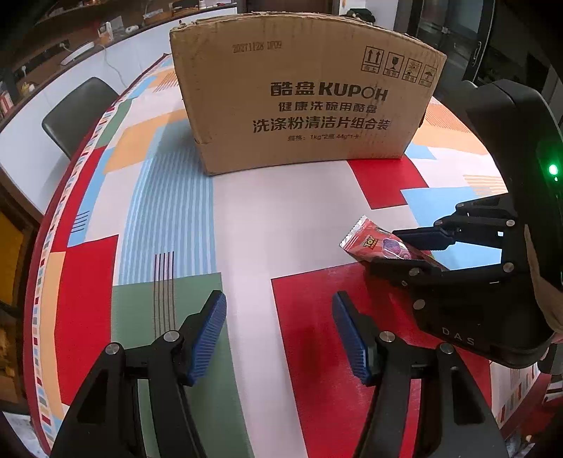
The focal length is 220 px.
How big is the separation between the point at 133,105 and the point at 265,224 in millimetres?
449

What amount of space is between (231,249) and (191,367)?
114 millimetres

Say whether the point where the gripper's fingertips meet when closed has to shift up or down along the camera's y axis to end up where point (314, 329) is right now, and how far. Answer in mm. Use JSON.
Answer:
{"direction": "down", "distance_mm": 29}

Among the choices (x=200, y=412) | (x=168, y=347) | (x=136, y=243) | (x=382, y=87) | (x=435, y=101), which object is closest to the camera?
(x=168, y=347)

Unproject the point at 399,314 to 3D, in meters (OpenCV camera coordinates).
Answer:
(0.095, 0.059, 0.144)

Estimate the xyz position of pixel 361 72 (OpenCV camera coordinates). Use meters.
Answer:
(0.064, -0.131, 0.122)

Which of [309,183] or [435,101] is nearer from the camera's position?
[309,183]

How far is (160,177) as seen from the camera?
21.3 cm

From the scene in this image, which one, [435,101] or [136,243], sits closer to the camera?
[136,243]

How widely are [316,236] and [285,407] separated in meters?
0.14

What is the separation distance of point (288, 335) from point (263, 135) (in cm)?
16.2

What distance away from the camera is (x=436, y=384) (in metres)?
0.05

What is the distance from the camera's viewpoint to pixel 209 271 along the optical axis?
16.2cm

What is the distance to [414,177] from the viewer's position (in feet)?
0.70

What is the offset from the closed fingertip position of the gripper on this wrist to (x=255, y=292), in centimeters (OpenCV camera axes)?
(-1.7, 0.4, 2.4)

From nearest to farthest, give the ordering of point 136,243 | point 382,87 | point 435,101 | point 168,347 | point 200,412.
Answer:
1. point 168,347
2. point 200,412
3. point 382,87
4. point 136,243
5. point 435,101

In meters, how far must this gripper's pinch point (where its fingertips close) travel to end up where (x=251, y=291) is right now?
0.03

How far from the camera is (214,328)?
0.324 feet

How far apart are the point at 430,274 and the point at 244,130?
0.17 m

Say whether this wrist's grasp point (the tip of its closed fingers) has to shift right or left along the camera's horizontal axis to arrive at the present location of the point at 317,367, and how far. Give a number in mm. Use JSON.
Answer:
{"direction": "right", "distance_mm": 26}

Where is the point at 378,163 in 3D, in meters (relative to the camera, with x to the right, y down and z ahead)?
(0.114, -0.088, 0.221)

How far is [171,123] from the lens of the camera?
0.27 meters

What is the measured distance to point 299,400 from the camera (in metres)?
0.12

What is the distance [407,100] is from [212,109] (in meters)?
0.17

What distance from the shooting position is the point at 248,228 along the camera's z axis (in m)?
0.18

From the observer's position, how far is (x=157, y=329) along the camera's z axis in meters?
0.14
